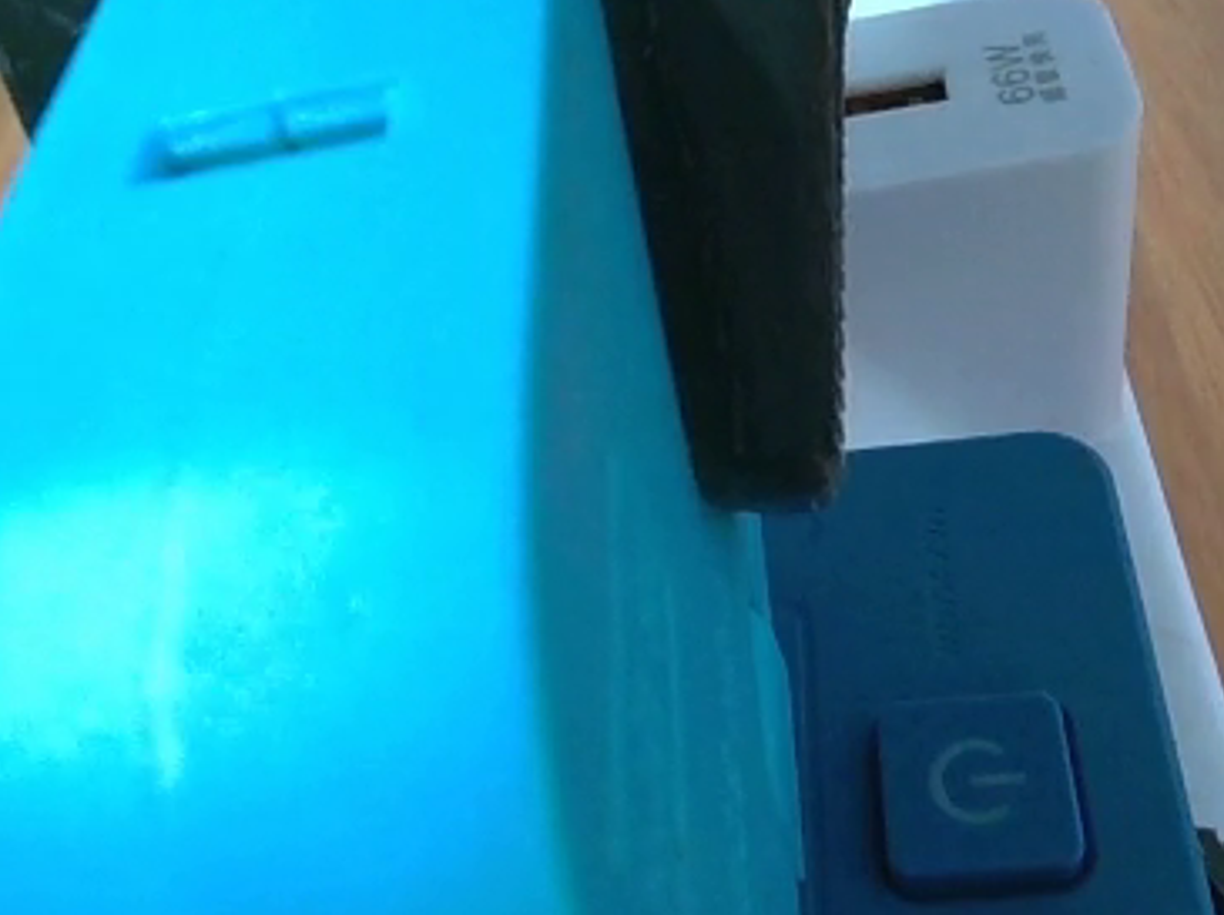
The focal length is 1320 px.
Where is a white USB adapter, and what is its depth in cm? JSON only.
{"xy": [990, 159], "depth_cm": 13.1}
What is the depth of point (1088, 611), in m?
0.09
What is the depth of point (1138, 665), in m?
0.09
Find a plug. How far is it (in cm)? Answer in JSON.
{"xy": [283, 628], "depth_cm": 3.0}
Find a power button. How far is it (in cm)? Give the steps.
Pixel: (980, 799)
Opposite edges: (885, 801), (1075, 782)
Apparent size = sqrt((1075 - 885)^2 + (801 - 782)^2) = 191 px
True size ≈ 1.1 cm
Depth = focal length * true size / apparent size = 1320 * 1.1 / 191 = 7.6 cm
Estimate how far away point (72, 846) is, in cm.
2.9
